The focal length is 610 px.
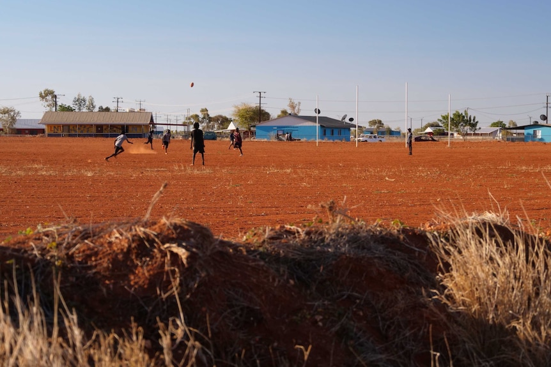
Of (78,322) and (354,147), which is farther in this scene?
(354,147)

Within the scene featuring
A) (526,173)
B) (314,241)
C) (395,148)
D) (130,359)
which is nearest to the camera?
(130,359)

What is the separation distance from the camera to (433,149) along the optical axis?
5134 centimetres

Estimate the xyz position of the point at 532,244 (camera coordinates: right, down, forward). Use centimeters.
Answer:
(269, 64, 639)

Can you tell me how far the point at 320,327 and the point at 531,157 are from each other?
3565 cm

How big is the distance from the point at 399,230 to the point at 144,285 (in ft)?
9.12

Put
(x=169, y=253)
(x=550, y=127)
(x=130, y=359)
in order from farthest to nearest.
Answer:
(x=550, y=127) → (x=169, y=253) → (x=130, y=359)

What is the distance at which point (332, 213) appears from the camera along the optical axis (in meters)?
5.89

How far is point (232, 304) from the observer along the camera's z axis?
4539 millimetres

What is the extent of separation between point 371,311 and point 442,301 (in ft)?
2.10

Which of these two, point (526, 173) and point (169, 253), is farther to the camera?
point (526, 173)

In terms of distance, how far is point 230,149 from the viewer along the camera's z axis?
4969 centimetres

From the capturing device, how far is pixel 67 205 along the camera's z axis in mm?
13344

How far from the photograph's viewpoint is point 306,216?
38.8 feet

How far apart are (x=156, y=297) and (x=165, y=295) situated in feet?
0.26

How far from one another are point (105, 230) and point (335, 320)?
6.45ft

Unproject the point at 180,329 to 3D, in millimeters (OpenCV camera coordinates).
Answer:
(-634, 978, 4082)

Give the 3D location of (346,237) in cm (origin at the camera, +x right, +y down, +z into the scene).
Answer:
(65, 50, 561)

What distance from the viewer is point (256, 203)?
13.9 m

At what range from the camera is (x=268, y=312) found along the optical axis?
4.61 m

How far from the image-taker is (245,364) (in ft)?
14.1

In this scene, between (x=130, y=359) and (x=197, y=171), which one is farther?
(x=197, y=171)

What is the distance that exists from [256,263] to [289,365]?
3.09 ft
